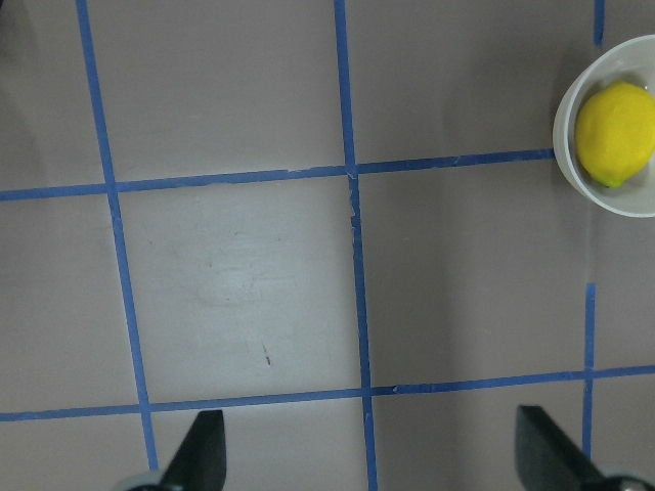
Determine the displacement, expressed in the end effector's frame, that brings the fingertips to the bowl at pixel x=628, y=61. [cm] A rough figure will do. 25 cm to the right, 19 cm up, 28 cm forward
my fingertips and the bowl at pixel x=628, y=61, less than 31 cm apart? No
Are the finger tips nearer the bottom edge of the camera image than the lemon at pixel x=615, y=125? Yes
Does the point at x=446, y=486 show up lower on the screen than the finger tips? Yes
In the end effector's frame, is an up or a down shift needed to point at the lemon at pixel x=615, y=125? Up
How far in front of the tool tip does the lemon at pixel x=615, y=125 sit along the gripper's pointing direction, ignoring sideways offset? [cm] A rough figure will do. Approximately 26 cm
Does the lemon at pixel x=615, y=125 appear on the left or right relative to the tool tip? Right
